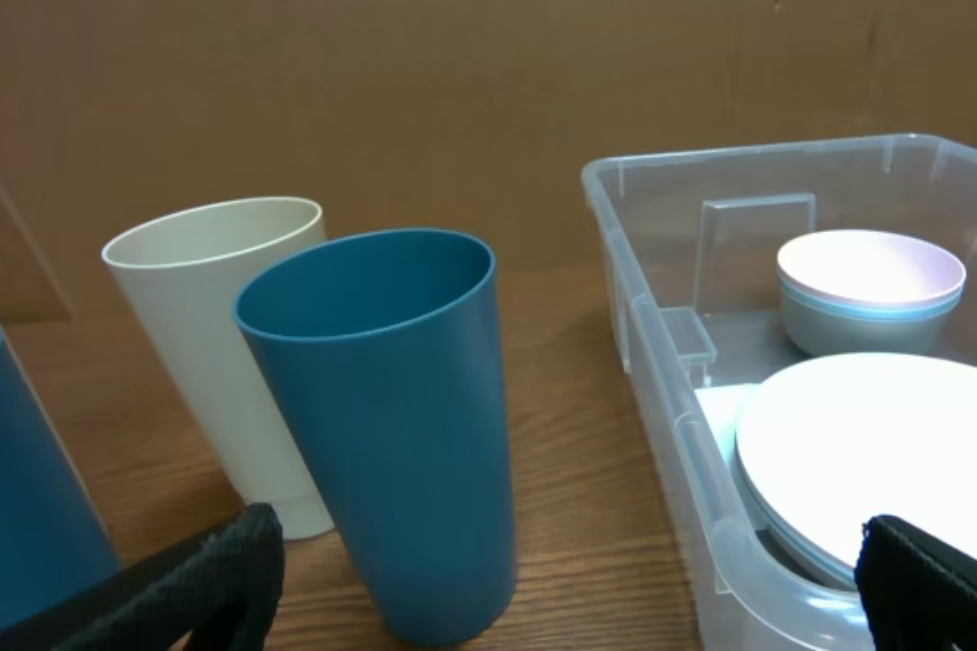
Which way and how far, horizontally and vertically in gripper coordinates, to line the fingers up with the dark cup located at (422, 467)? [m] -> left 0.052 metres / down 0.059 metres
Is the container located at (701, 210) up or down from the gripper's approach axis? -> down
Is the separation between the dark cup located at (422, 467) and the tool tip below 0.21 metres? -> yes
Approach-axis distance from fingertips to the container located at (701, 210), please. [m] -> 0.380 metres
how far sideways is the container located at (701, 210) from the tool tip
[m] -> right 0.097 metres
